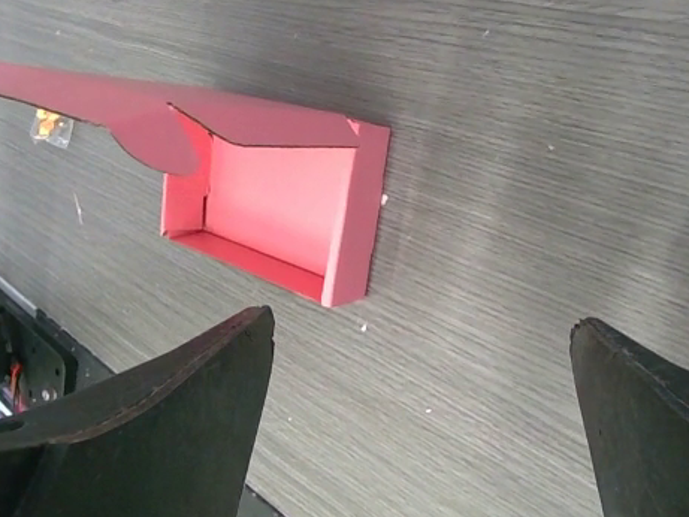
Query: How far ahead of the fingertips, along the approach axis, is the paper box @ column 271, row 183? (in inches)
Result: 5.5 inches
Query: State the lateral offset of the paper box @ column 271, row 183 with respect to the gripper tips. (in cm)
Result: 8.0 centimetres left
